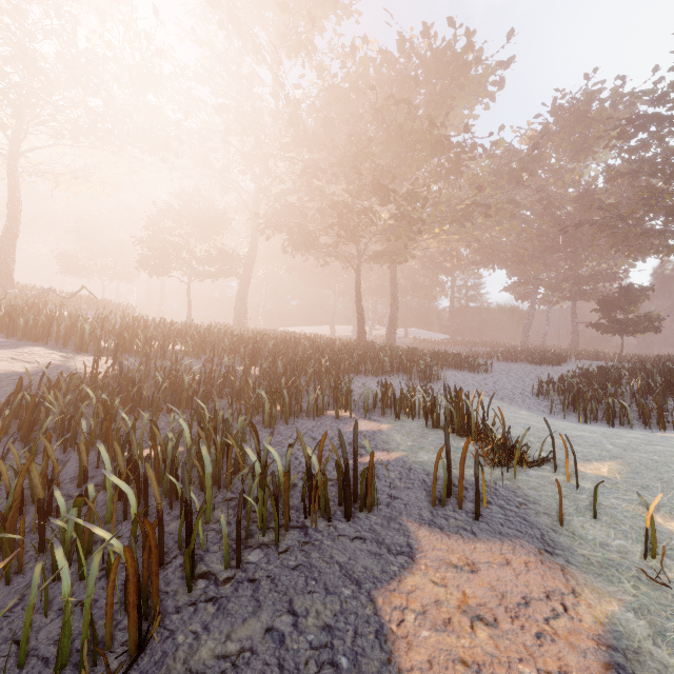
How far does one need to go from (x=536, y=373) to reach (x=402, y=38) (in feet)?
99.1

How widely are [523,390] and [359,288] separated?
17.4 meters

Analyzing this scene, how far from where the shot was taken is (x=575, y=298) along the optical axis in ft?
153

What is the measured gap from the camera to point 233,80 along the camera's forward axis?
28812 millimetres

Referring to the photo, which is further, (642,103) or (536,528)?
(642,103)

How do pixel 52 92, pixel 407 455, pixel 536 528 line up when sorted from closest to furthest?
pixel 536 528
pixel 407 455
pixel 52 92

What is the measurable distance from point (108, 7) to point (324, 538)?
3704 cm

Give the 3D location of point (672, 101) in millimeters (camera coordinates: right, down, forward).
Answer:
(25723, -18050, 25844)

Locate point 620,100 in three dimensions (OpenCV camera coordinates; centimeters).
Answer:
(3377, -2813, 4009)

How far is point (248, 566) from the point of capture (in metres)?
3.69

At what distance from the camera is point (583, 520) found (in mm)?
4598

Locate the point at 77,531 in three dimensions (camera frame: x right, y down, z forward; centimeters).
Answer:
(-264, 197, 342)

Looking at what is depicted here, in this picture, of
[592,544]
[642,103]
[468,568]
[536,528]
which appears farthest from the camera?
[642,103]

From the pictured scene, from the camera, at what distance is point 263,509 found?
4246mm

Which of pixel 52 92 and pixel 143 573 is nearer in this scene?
pixel 143 573

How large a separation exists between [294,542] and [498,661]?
2320 millimetres

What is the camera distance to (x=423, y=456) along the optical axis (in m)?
7.06

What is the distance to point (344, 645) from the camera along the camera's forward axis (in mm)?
2746

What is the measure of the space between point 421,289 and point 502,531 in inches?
2318

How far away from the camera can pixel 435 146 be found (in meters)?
29.8

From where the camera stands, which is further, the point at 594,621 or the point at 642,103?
the point at 642,103

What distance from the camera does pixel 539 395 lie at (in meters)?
17.4

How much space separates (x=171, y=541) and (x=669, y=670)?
480cm
